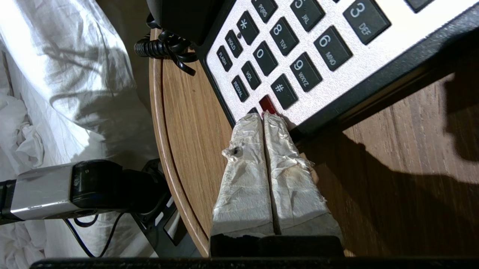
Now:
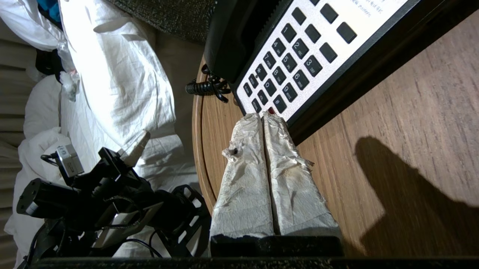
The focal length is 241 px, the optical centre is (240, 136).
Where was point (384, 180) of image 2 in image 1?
[468, 234]
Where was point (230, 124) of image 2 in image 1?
[202, 105]
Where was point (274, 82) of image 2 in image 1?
[273, 50]
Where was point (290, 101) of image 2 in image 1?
[305, 90]
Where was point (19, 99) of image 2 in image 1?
out of view
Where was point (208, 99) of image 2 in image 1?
[169, 66]
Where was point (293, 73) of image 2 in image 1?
[315, 33]
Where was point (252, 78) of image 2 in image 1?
[231, 38]
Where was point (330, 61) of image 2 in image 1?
[417, 8]
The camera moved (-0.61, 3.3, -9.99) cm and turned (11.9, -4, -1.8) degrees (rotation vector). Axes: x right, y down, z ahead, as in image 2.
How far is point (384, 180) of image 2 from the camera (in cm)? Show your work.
Same point in image 1: (468, 234)
Lens distortion: small
With the camera's turn undone = (468, 234) rotated by (-11.9, 4, 1.8) degrees = (531, 319)
Disparity in x = 531 − 384 = 147 px
Pixels from centre = 531 − 240 = 291 px
Depth = (focal length × move right − pixels from centre × move ahead) / disparity = (241 × (-0.61) − 291 × (-9.99)) / 147 = (-147.01 − (-2907.09)) / 147 = 2760.08 / 147 = 18.8 cm
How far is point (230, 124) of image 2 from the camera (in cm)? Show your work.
Same point in image 1: (202, 105)
Lens distortion: small
With the camera's turn undone = (202, 105) rotated by (-11.9, 4, 1.8) degrees = (219, 154)
Disparity in y = 154 − 124 = 30 px
Pixels from centre = 154 − 136 = 18 px
Depth = (focal length × move down − pixels from centre × move ahead) / disparity = (241 × 3.3 − 18 × (-9.99)) / 30 = (795.3 − (-179.82)) / 30 = 975.12 / 30 = 32.5 cm
